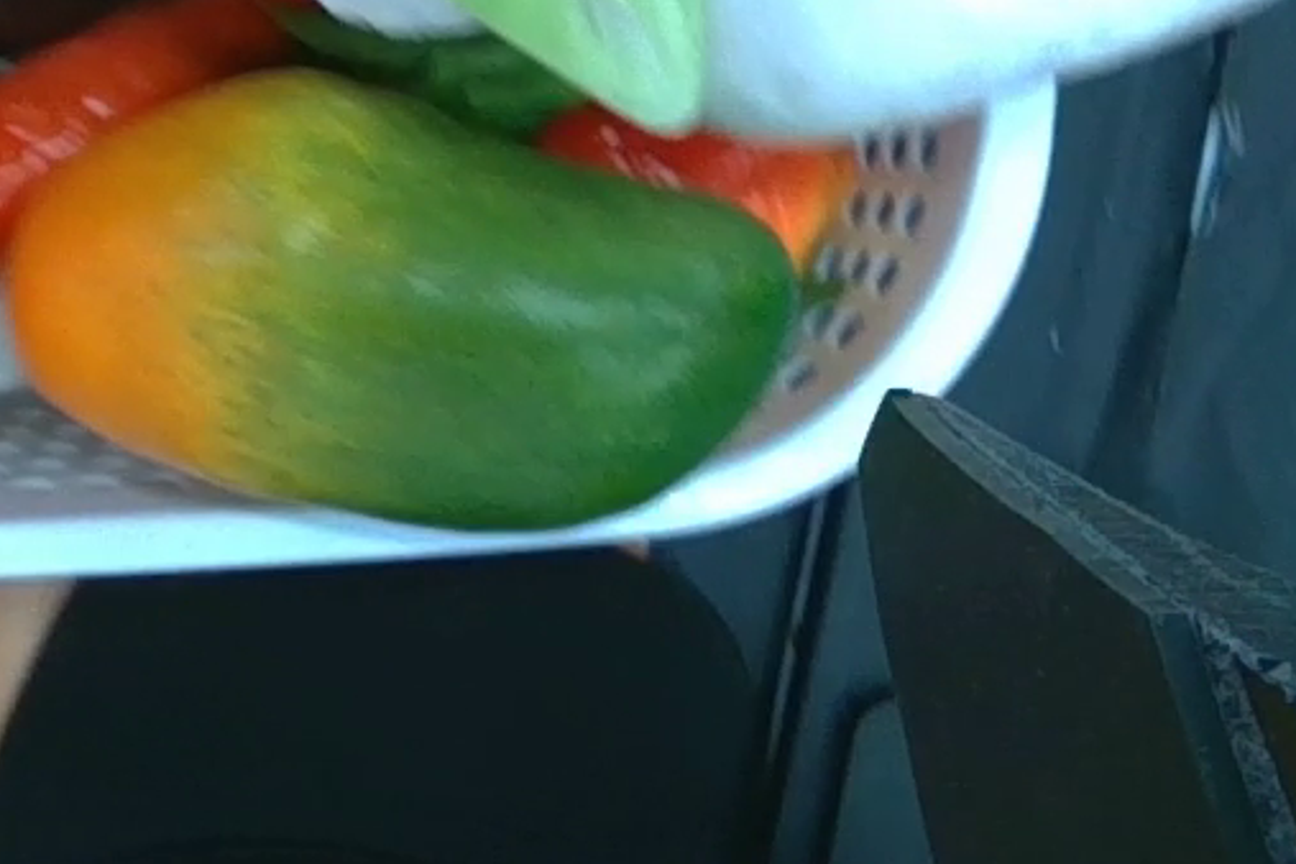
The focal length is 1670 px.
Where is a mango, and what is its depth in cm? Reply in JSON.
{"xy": [402, 302], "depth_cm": 23.9}
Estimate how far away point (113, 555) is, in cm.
27.4
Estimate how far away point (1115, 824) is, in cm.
9.7
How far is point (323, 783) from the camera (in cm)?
34.1
